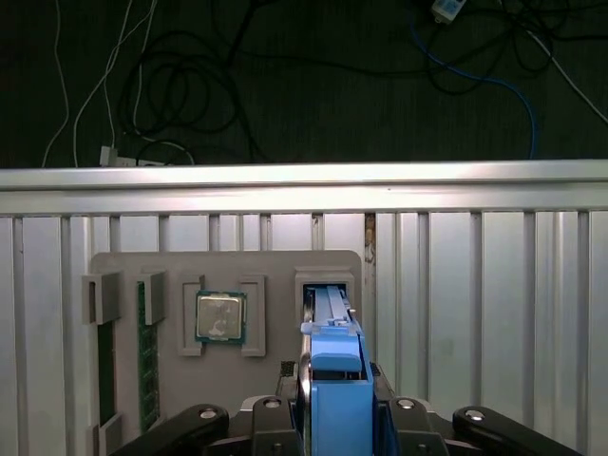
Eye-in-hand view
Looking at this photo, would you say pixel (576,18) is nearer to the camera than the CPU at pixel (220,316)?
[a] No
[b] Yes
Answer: a
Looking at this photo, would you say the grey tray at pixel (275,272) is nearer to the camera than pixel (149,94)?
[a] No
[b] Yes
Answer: b
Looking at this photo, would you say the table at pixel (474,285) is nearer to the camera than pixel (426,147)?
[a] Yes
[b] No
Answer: a
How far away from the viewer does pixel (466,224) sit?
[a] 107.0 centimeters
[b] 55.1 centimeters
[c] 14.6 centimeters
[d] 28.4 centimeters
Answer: d
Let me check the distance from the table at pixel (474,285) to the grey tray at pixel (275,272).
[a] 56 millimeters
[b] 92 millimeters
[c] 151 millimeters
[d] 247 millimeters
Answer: c
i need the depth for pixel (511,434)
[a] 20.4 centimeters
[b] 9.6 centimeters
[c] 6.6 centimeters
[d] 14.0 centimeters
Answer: b
